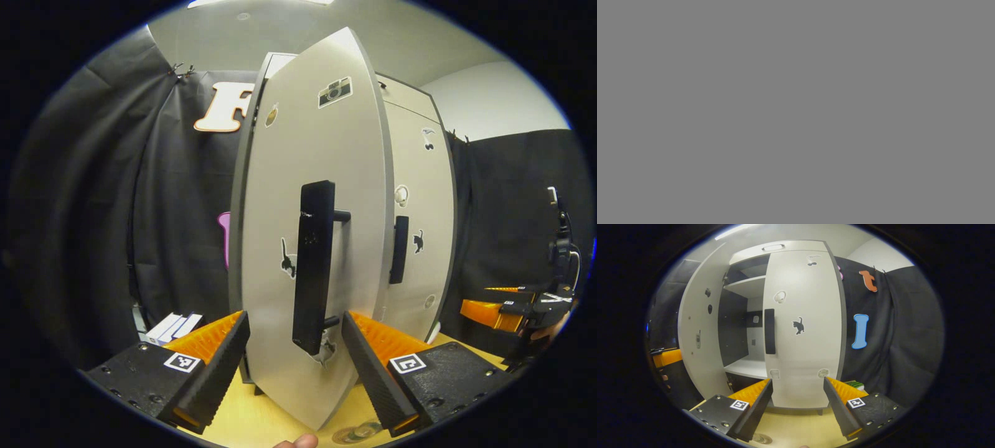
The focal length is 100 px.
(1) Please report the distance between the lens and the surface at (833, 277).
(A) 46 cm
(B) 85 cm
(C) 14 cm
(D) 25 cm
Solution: D
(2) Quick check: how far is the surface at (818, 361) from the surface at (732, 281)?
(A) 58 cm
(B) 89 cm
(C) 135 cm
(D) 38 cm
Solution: A
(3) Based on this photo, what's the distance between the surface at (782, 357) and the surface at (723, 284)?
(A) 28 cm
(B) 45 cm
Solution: B
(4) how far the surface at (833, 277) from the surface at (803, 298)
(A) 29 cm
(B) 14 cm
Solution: B
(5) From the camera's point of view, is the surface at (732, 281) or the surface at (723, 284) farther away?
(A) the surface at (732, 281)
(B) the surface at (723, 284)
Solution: A
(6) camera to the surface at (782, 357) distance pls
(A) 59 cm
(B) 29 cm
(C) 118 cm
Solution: B
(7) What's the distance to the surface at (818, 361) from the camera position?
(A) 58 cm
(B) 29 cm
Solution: B
